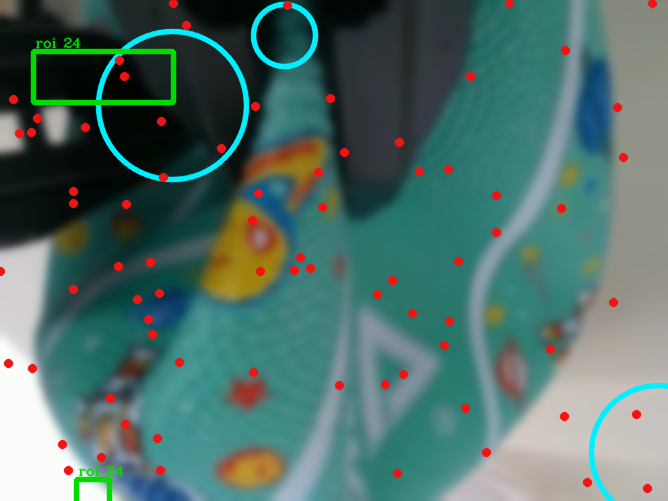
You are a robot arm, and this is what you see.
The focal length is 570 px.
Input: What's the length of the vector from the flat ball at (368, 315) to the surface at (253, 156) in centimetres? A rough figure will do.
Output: 6 cm.
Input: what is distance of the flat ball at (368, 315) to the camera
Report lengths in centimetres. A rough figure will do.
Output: 11 cm.
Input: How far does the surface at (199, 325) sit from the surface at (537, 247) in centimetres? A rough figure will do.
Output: 8 cm.
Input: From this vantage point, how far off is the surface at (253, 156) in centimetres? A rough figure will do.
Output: 7 cm.
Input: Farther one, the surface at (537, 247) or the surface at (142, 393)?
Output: The surface at (537, 247).
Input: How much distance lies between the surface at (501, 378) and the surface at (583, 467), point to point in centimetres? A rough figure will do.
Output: 23 cm.
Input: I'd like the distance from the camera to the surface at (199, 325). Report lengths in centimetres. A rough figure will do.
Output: 7 cm.
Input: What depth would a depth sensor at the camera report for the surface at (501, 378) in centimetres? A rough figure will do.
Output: 13 cm.
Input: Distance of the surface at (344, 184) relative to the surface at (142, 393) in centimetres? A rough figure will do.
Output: 4 cm.
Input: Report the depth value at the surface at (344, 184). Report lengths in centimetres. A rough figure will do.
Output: 7 cm.
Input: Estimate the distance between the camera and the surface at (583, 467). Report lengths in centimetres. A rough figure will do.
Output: 32 cm.
